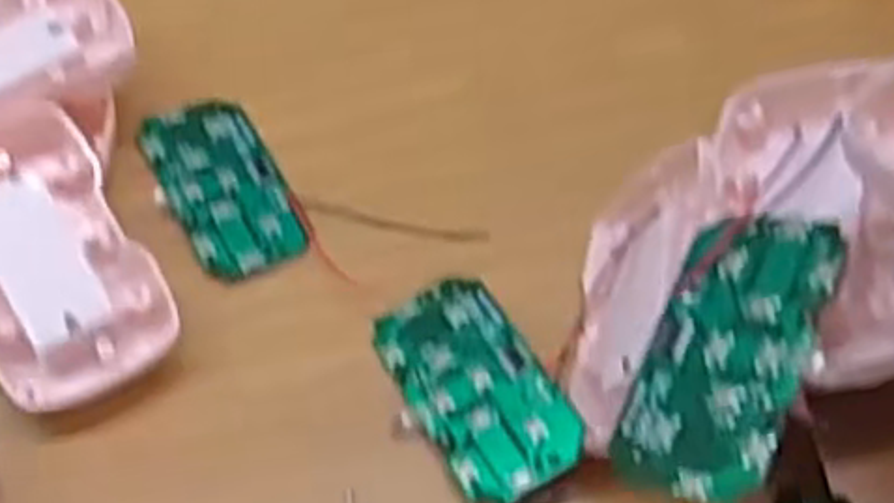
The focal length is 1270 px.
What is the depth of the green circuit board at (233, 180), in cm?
41.0
